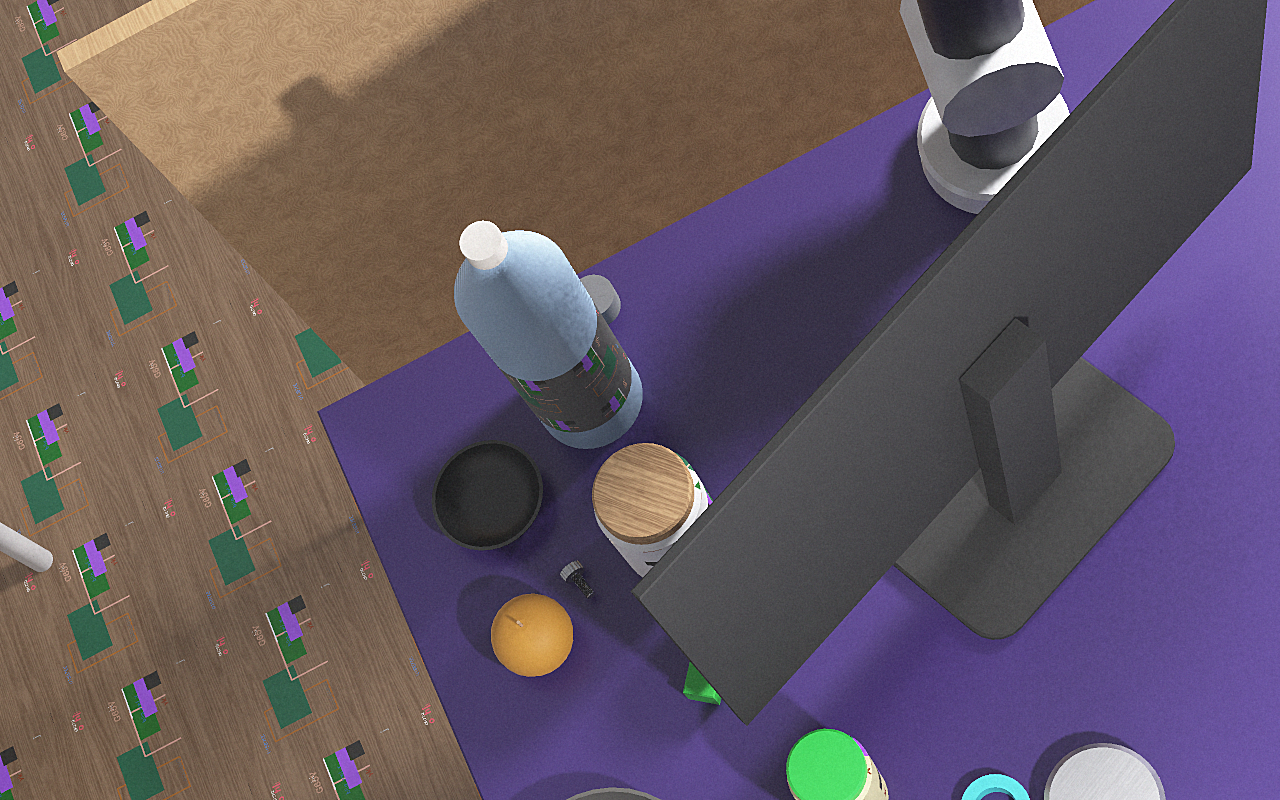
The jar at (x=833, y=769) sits 1.45 m from the camera.
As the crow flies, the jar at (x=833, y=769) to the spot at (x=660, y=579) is 0.32 m.
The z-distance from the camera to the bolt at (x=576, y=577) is 1.66 m.
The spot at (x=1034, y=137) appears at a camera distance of 1.68 m.
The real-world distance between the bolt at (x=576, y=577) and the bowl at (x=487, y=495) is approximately 0.11 m.
